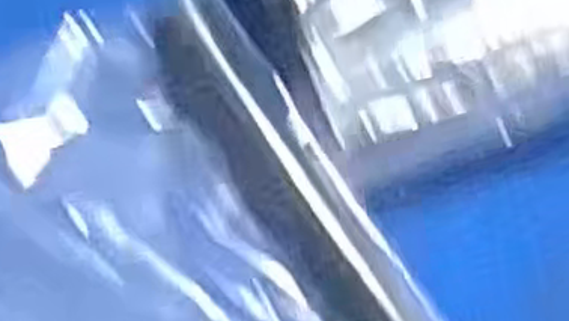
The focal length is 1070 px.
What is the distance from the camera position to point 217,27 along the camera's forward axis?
21.33 inches

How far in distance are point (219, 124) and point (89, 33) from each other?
0.280 feet

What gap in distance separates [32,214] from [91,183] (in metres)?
0.031

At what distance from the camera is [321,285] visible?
1.559 ft

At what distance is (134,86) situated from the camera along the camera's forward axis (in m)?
0.534

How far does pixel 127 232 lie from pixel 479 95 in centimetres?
17.7

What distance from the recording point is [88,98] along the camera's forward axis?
0.534 meters

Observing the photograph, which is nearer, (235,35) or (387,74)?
(387,74)

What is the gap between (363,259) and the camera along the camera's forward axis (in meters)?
0.463

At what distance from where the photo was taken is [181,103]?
0.529 meters

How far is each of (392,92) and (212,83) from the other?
97 millimetres

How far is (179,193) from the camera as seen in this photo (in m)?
0.506

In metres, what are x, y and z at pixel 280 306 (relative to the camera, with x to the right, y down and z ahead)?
(-0.002, 0.064, 0.470)

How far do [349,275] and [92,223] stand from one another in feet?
0.404

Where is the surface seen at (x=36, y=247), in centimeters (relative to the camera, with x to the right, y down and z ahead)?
(-11.1, 3.9, 48.7)

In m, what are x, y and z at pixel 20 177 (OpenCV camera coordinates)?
(-0.124, 0.008, 0.511)

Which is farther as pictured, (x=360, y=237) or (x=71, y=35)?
(x=71, y=35)

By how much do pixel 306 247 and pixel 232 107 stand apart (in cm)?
8.0

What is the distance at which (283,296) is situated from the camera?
1.552 feet

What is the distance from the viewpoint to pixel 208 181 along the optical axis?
509mm
